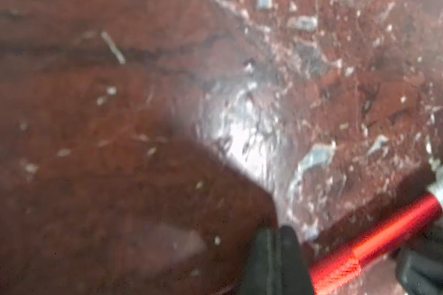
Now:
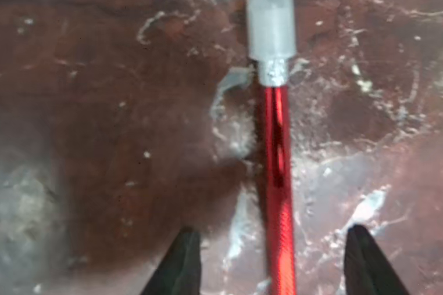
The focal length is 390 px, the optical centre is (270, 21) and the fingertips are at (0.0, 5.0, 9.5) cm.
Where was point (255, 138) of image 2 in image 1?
[326, 220]
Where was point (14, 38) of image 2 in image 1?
[91, 109]
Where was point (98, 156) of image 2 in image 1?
[165, 243]
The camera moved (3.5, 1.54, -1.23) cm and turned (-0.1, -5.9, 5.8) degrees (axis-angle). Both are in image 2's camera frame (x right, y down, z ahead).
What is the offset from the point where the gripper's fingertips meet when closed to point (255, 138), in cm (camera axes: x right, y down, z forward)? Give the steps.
Match in image 1: (326, 220)
Lens distortion: small
With the camera's turn undone = (326, 220) rotated by (0.1, 5.9, -5.8) degrees = (388, 215)
Disparity in x = 388 - 255 = 133 px
Pixels from centre = 388 - 270 = 118 px
Depth = (focal length * move right - pixels from centre * move ahead) / disparity = (390 * 3.5 - 118 * (-1.23)) / 133 = (1365 - (-145.14)) / 133 = 1510.14 / 133 = 11.4 cm
Right of the camera ≈ -0.4 cm
Down from the camera ≈ 3.2 cm
From the fingertips = (right, down, depth) - fingertips = (-0.4, 3.2, 11.4) - (0.0, 5.0, 9.5) = (-0.4, -1.8, 1.9) cm
Would the fingertips close on that exact spot? no
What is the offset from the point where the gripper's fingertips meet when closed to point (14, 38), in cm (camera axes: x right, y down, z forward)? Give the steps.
Match in image 1: (91, 109)
Lens distortion: small
With the camera's turn undone = (91, 109) rotated by (0.1, 5.9, -5.8) degrees = (147, 120)
Disparity in x = 147 - 14 = 133 px
Pixels from centre = 147 - 270 = -123 px
Depth = (focal length * move right - pixels from centre * move ahead) / disparity = (390 * 3.5 - (-123) * (-1.23)) / 133 = (1365 - 151.29) / 133 = 1213.71 / 133 = 9.1 cm
Right of the camera = (x - centre x) * depth / focal length = (14 - 270) * 9.1 / 390 = -6.0 cm
Down from the camera = (y - centre y) * depth / focal length = (38 - 21) * 9.1 / 390 = 0.4 cm
From the fingertips = (right, down, depth) - fingertips = (-6.0, 0.4, 9.1) - (0.0, 5.0, 9.5) = (-6.0, -4.6, -0.4) cm
Would the fingertips close on that exact spot? no
